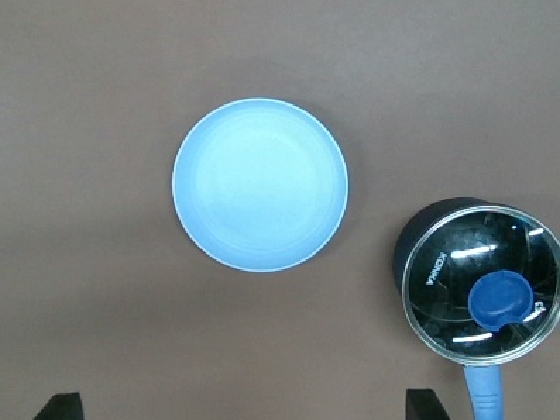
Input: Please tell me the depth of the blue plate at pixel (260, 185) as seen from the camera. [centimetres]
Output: 64.3 centimetres
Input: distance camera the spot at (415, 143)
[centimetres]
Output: 63.2 centimetres
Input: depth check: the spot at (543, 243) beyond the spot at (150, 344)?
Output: no
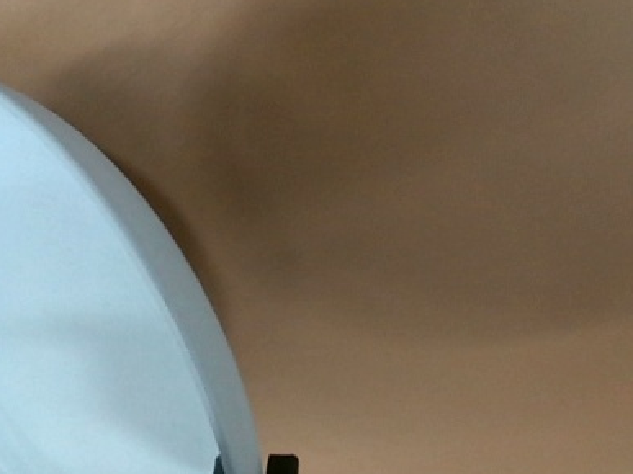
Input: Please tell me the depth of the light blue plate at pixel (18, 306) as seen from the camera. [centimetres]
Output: 21.9 centimetres
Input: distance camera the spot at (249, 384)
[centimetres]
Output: 37.0 centimetres
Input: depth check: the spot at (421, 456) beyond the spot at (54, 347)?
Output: yes
